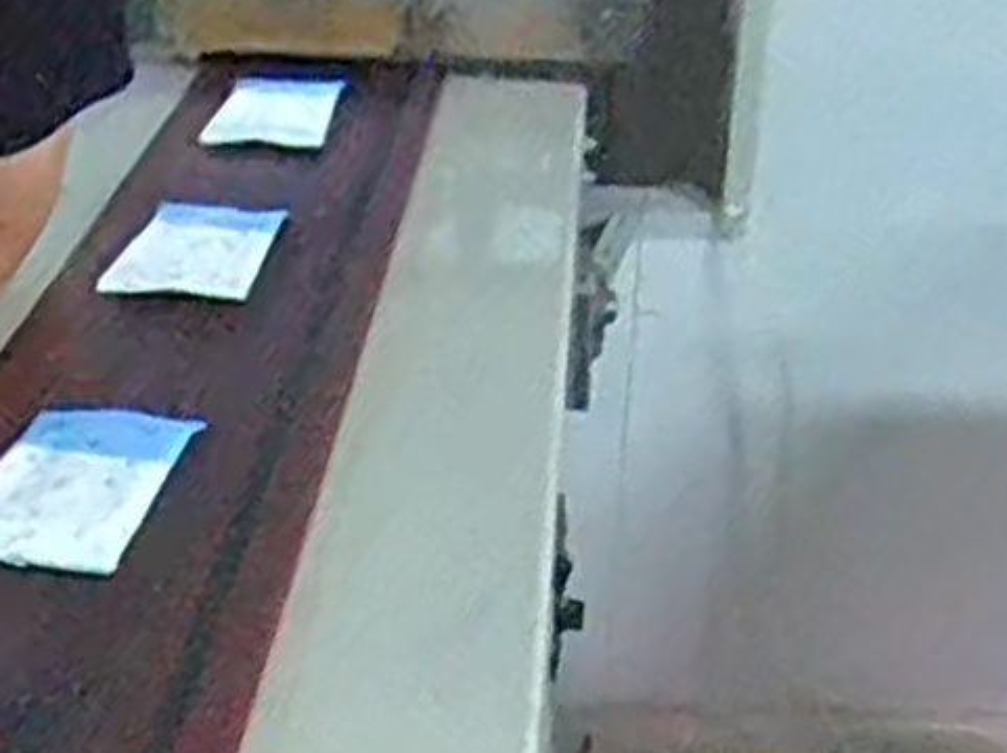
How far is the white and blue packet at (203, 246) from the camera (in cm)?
90.0
